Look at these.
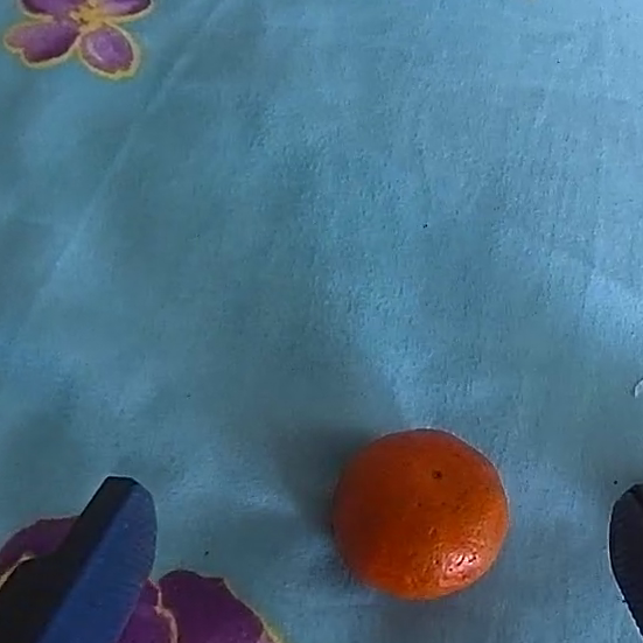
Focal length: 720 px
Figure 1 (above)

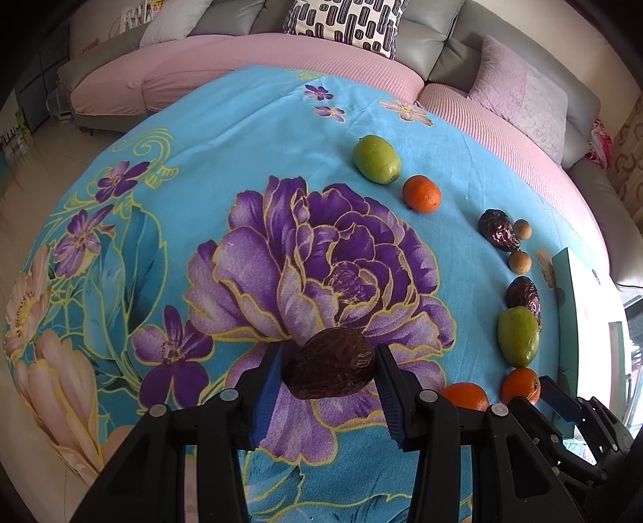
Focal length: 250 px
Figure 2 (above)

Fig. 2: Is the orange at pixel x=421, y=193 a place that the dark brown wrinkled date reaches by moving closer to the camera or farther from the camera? farther
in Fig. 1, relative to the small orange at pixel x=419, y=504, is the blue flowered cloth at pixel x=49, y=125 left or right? left
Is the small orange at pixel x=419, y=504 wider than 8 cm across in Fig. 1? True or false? False.
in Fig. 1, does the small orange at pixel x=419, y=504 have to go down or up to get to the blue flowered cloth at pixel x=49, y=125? up
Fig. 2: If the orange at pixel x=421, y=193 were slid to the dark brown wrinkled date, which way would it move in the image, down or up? down
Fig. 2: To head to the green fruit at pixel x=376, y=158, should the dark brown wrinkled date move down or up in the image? up
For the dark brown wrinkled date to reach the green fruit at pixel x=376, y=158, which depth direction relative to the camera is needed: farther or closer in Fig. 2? farther
